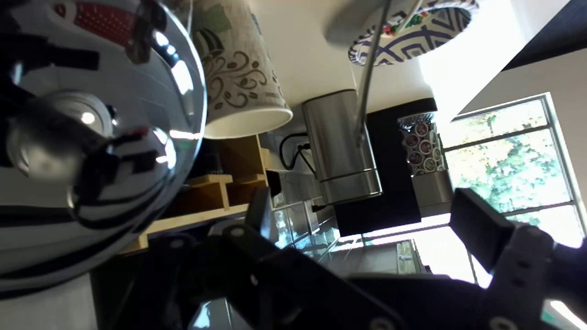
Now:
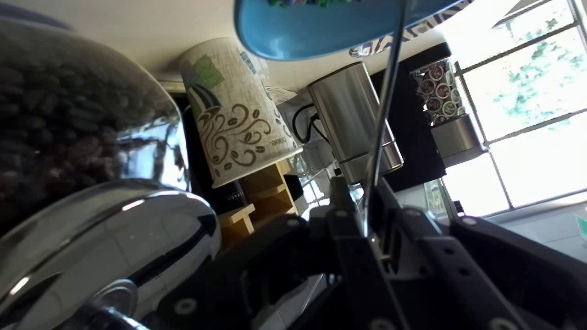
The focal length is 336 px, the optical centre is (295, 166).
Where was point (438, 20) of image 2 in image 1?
[429, 45]
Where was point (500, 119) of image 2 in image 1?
hidden
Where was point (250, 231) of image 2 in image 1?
[224, 200]
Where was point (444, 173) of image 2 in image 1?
[418, 220]
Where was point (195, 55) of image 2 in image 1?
[209, 3]
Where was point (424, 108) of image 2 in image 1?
[407, 160]
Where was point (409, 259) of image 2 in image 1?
on the gripper
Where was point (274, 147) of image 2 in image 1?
[267, 98]
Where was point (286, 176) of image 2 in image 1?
[268, 171]
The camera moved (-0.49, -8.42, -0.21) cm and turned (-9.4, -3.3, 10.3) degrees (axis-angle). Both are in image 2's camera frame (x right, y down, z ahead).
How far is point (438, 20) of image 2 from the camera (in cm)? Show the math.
In image 1: (429, 45)
Lens distortion: small
Without the rotation = (429, 45) rotated by (9.4, 3.3, -10.3) degrees = (433, -53)
Disparity in y = -53 - 20 = -73 px
Pixels from centre = -53 - 166 = -219 px
Depth = (focal length · move down - pixels from centre · move ahead) / disparity = (336 · (-8.42) - (-219) · (-0.21)) / (-73) = (-2829.12 - 45.99) / (-73) = -2875.11 / (-73) = 39.4 cm
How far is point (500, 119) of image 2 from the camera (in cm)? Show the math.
In image 1: hidden, so can't triangulate
Depth by eye ≈ 374.3 cm
